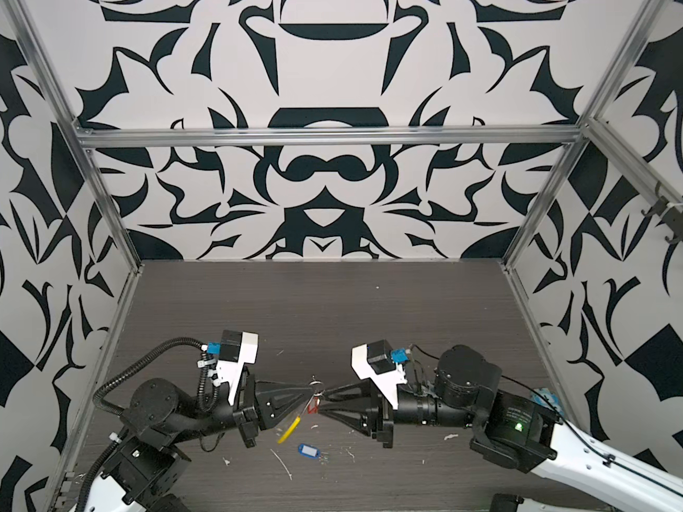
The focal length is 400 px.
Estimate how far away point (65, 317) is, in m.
0.940
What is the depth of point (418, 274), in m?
1.226
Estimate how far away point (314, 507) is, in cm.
80.2
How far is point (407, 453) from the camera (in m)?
0.867
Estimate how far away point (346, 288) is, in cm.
120.2
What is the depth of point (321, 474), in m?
0.837
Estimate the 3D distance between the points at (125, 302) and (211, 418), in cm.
81.0
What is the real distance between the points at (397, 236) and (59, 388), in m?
0.985
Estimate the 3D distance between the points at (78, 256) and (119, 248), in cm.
19.4
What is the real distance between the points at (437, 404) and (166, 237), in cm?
96.8
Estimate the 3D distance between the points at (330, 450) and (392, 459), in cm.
13.5
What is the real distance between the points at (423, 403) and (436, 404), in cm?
1.7
